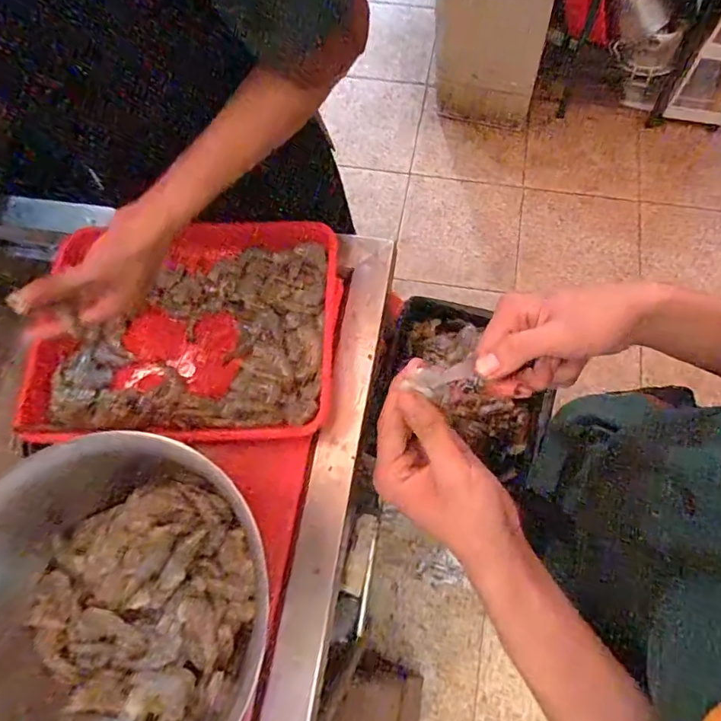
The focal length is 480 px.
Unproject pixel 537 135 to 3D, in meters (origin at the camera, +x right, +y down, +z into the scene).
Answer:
(0.658, -0.837, 1.617)

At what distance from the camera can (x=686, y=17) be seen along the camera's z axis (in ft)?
3.860

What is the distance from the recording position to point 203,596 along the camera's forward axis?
56.5cm

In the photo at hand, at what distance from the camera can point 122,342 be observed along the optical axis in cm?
67.5

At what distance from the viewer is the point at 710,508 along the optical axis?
35.9 centimetres

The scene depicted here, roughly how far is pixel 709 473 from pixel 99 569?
583 millimetres

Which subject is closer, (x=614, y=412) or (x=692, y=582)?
(x=692, y=582)

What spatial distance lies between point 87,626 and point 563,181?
1675mm

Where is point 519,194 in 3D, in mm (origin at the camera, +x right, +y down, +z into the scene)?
(561, -586, 1565)

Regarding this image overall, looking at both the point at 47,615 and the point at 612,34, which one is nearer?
the point at 47,615

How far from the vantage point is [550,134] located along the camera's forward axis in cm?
160.6

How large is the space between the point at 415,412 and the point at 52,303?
37.8 centimetres

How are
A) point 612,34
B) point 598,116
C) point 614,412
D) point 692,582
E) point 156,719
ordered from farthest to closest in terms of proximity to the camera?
point 598,116, point 612,34, point 156,719, point 614,412, point 692,582

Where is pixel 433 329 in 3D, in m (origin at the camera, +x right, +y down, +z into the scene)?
(0.161, -0.072, 1.008)

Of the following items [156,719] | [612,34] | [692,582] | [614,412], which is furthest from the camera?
[612,34]

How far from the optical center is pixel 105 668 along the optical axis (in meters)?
0.559

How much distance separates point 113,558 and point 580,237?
1.499 m

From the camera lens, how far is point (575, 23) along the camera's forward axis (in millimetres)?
1278

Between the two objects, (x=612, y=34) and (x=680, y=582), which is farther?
(x=612, y=34)

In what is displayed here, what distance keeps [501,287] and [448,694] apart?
1.110 m

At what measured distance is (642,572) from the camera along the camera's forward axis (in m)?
0.374

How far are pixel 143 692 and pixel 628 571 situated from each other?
0.470 meters

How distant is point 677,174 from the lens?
4.901ft
